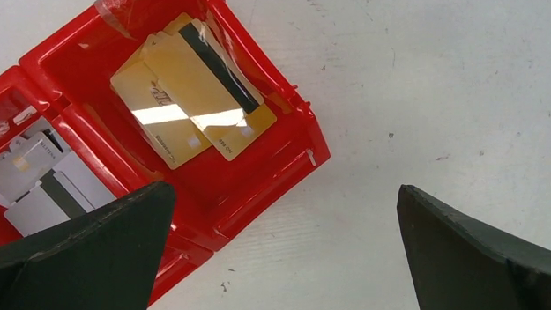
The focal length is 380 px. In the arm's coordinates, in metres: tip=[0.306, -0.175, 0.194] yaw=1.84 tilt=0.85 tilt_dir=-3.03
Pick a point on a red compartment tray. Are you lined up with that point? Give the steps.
Red compartment tray: pixel (58, 79)
Where the gripper would land, going straight down: (254, 158)
Error right in the picture ≈ -0.125 m
Error up in the picture ≈ 0.054 m
Picture right, in the arm's axes = (cos(yaw), sin(yaw)) = (cos(1.84), sin(1.84)) = (-0.266, 0.964)
Picture up, in the arm's axes = (-sin(yaw), cos(yaw)) = (-0.964, -0.266)
Move = error right × picture right + error up × picture up = -0.125 × (-0.266, 0.964) + 0.054 × (-0.964, -0.266) = (-0.019, -0.135) m
New position = tip + move = (0.306, -0.175) + (-0.019, -0.135) = (0.287, -0.310) m
Distance to move = √((-0.019)² + (-0.135)²) = 0.136 m
Lined up (within 0.02 m)? 0.136 ≥ 0.02, so no
